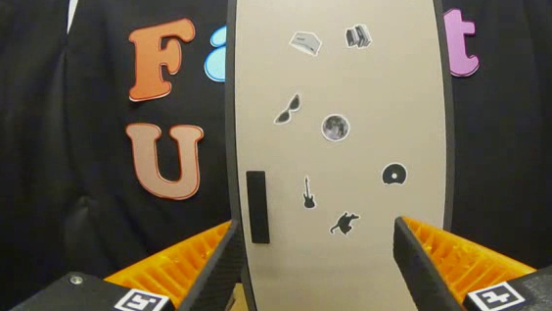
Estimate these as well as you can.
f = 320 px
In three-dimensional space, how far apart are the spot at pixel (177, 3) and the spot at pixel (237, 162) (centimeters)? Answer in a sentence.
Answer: The straight-line distance between the spot at pixel (177, 3) and the spot at pixel (237, 162) is 90.0cm.
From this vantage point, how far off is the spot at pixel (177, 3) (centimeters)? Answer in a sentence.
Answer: Looking through the camera, the spot at pixel (177, 3) is about 105.8cm away.
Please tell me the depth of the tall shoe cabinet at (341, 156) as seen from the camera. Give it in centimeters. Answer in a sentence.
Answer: The tall shoe cabinet at (341, 156) has a depth from the camera of 51.9cm.
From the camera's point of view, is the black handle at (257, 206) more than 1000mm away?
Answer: No.
